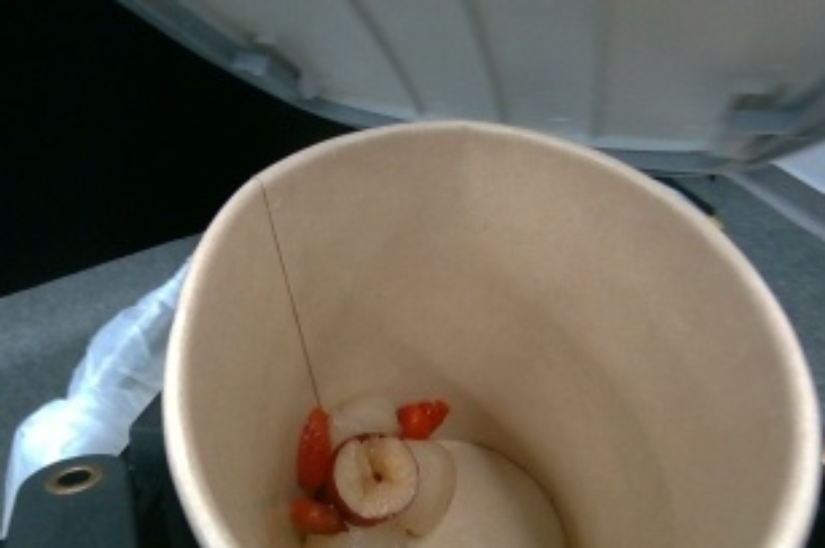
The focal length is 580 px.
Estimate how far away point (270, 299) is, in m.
0.096
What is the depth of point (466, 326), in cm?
14.4
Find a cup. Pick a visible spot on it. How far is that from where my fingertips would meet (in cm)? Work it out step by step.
Where the fingertips would meet: pixel (442, 366), depth ≈ 11.2 cm
Cup: pixel (579, 310), depth ≈ 11.7 cm
Ahead = object depth − fingertip depth = 11.7 − 11.2 = 0.5 cm
Right of the fingertips ≈ 2.8 cm
Down from the fingertips ≈ -1.1 cm
Straight-line distance = √(ahead² + right² + down²) = √(0.5² + 2.8² + (-1.1)²) = 3.0 cm
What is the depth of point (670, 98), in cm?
16.2
